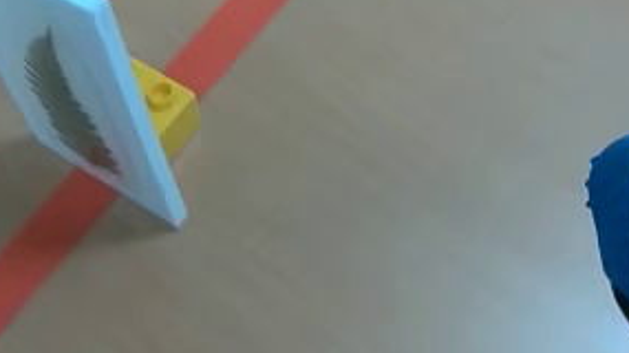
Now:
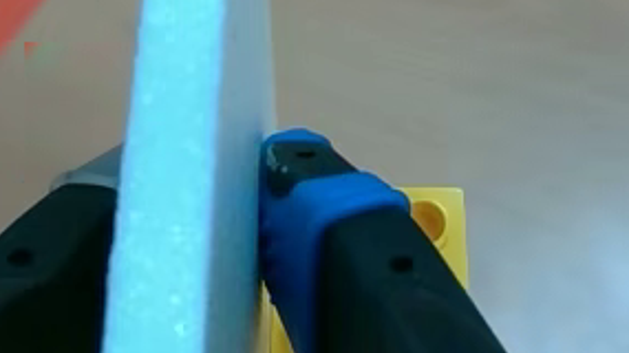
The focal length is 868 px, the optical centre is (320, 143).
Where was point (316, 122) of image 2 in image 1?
[588, 97]
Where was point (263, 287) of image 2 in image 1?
on the gripper
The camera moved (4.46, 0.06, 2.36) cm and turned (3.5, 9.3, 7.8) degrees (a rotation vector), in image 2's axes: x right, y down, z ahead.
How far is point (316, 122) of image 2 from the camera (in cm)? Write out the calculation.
Same point in image 1: (588, 97)
Lens distortion: small
Corrected for the turn = (588, 97) rotated by (-3.5, -9.3, -7.8) degrees = (435, 125)
Shift in x = 435 - 316 = 119 px
Pixels from centre = 435 - 320 = 115 px
Depth = (focal length * move right - pixels from centre * move ahead) / shift = (868 * 4.46 - 115 * 2.36) / 119 = (3871.28 - 271.4) / 119 = 3599.88 / 119 = 30.3 cm
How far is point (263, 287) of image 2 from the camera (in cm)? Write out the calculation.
Same point in image 1: it moves with the camera, so can't triangulate
Estimated depth ~ 11.3 cm
